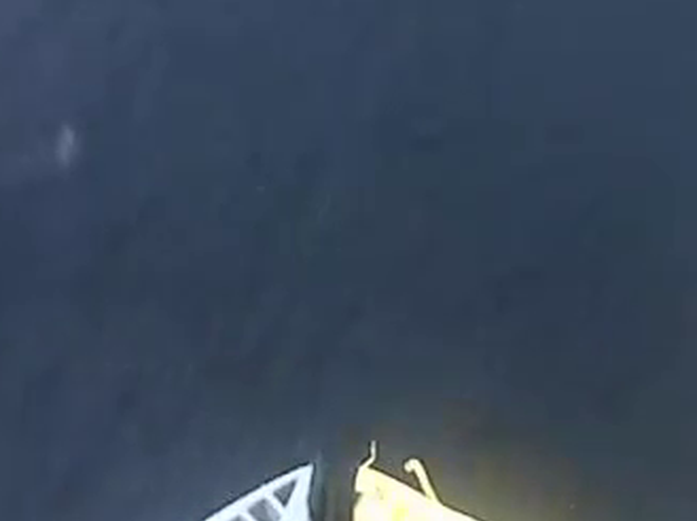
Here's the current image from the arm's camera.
> Out of point column 45, row 322 and point column 511, row 157, which is closer in?
Point column 45, row 322.
> From the camera, how far is point column 9, row 157? Measure in meters.
0.374 meters.
> Estimate how far from the lens point column 106, row 172 is. Measure in meters.
0.370 meters.
> Along the viewing direction, how far away is point column 37, row 24? Measure in meters.
0.428 meters.
> How far is point column 45, row 322 away from point column 37, row 24? Measure in meters.
0.164 meters.
> depth from camera for point column 403, row 246
Measure in meters.
0.350 meters.
